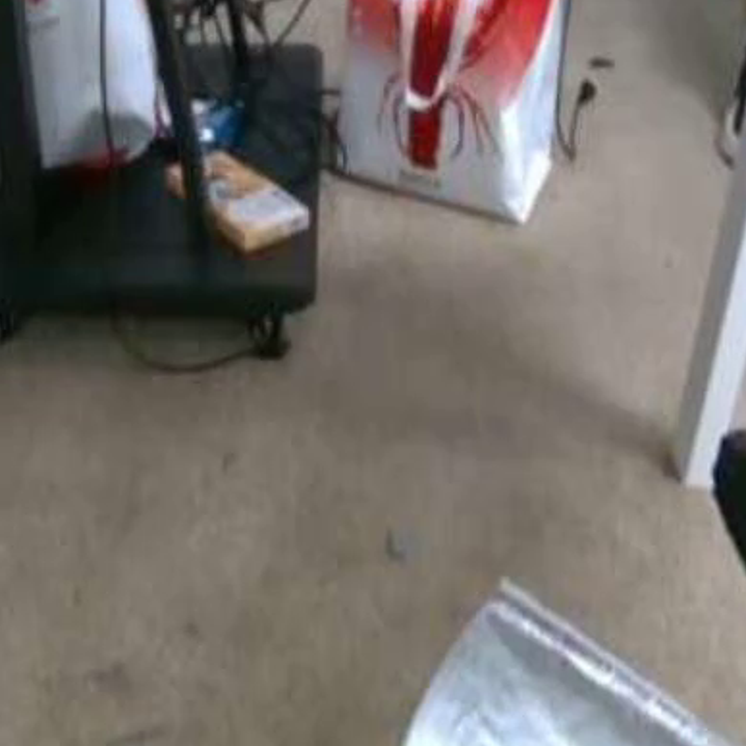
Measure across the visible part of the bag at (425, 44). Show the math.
Actual size ~ 27.9 cm
Endpoints: (349, 38), (560, 57)
Size in pixels = sqrt((560 - 349)**2 + (57 - 38)**2) = 212 px
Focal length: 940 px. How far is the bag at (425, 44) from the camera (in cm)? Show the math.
Depth = focal length * actual size / size in pixels = 940 * 27.9 / 212 = 123.7 cm
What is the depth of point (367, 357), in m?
1.05
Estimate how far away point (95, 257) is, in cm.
106.7
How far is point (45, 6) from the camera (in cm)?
104.3
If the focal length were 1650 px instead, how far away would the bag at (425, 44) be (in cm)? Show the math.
Depth = focal length * actual size / size in pixels = 1650 * 27.9 / 212 = 217.1 cm
